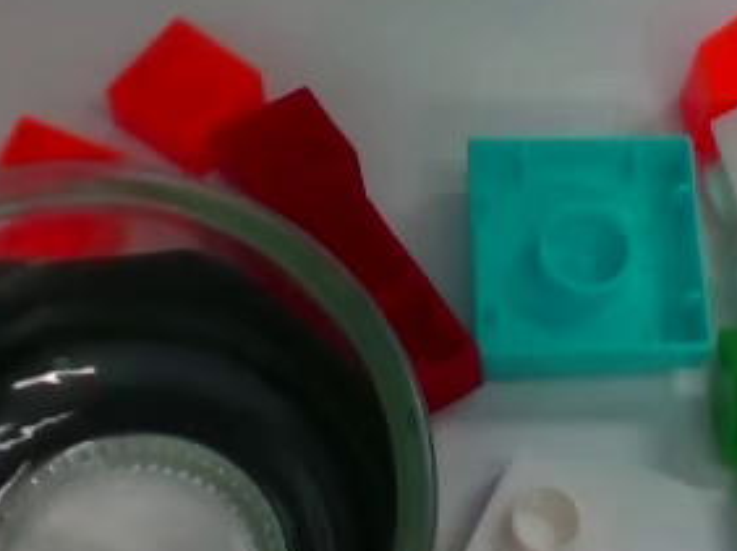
Distance of the dark red block at pixel (283, 155) from the lens?
A) 47 millimetres
B) 101 millimetres
C) 22 millimetres
D) 217 millimetres
D)
The teal block at pixel (586, 225) width?
A) 61 millimetres
B) 234 millimetres
C) 31 millimetres
D) 120 millimetres
C)
